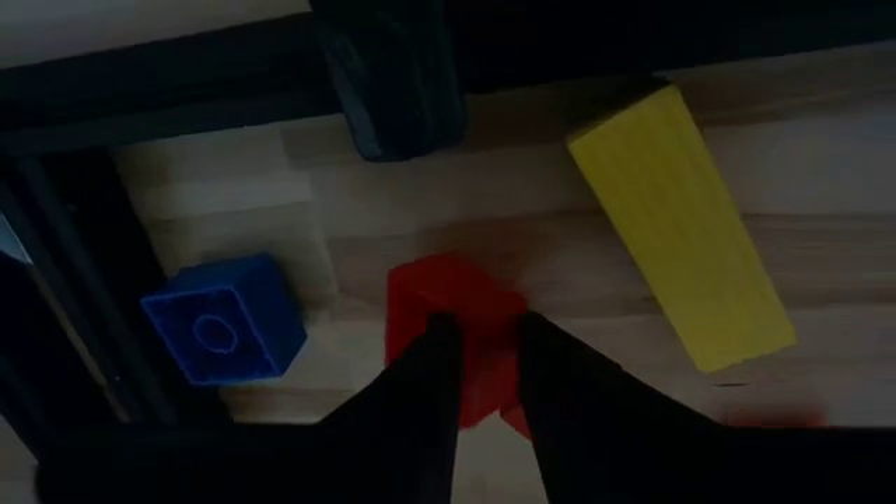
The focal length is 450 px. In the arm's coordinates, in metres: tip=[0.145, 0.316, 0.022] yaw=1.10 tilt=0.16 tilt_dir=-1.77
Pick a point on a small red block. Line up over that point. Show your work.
Small red block: at (483, 297)
Going straight down, the gripper lands at: (494, 325)
Error right in the picture ≈ -0.004 m
Error up in the picture ≈ 0.004 m
Picture right, in the arm's axes = (cos(yaw), sin(yaw)) = (cos(1.10), sin(1.10)) = (0.454, 0.891)
Picture up, in the arm's axes = (-sin(yaw), cos(yaw)) = (-0.891, 0.454)
Move = error right × picture right + error up × picture up = -0.004 × (0.454, 0.891) + 0.004 × (-0.891, 0.454) = (-0.005, -0.002) m
New position = tip + move = (0.145, 0.316) + (-0.005, -0.002) = (0.140, 0.314) m
Length of the move = √((-0.005)² + (-0.002)²) = 0.005 m
Lined up before the move (within 0.02 m)? 0.005 < 0.02, so yes
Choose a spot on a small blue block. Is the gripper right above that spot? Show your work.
Small blue block: at (221, 333)
Going straight down, the gripper lands at: (494, 325)
Error right in the picture ≈ -0.078 m
Error up in the picture ≈ -0.010 m
Picture right, in the arm's axes = (cos(yaw), sin(yaw)) = (cos(1.10), sin(1.10)) = (0.454, 0.891)
Picture up, in the arm's axes = (-sin(yaw), cos(yaw)) = (-0.891, 0.454)
Move = error right × picture right + error up × picture up = -0.078 × (0.454, 0.891) + (-0.010) × (-0.891, 0.454) = (-0.027, -0.074) m
New position = tip + move = (0.145, 0.316) + (-0.027, -0.074) = (0.118, 0.242) m
Length of the move = √((-0.027)² + (-0.074)²) = 0.079 m
Lined up (within 0.02 m)? 0.079 ≥ 0.02, so no
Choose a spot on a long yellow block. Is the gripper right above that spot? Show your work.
Long yellow block: at (681, 223)
Going straight down, the gripper lands at: (494, 325)
Error right in the picture ≈ 0.040 m
Error up in the picture ≈ 0.027 m
Picture right, in the arm's axes = (cos(yaw), sin(yaw)) = (cos(1.10), sin(1.10)) = (0.454, 0.891)
Picture up, in the arm's axes = (-sin(yaw), cos(yaw)) = (-0.891, 0.454)
Move = error right × picture right + error up × picture up = 0.040 × (0.454, 0.891) + 0.027 × (-0.891, 0.454) = (-0.006, 0.048) m
New position = tip + move = (0.145, 0.316) + (-0.006, 0.048) = (0.139, 0.364) m
Length of the move = √((-0.006)² + 0.048²) = 0.048 m
Lined up (within 0.02 m)? 0.048 ≥ 0.02, so no
